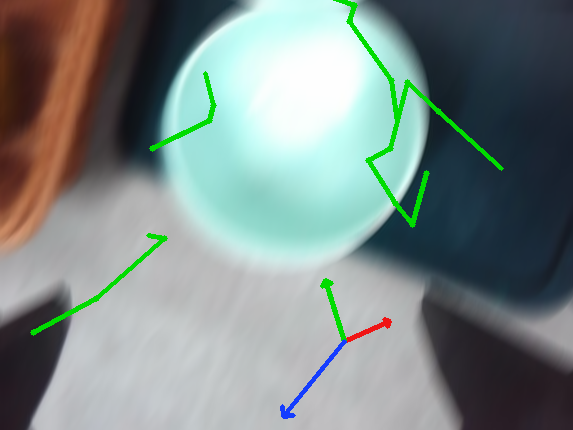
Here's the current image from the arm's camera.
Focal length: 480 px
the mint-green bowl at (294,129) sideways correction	1.1 in to the right
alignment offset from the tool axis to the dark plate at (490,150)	5.0 in to the right; 0.1 in up
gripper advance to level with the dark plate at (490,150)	5.3 in
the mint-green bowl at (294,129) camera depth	10.8 in
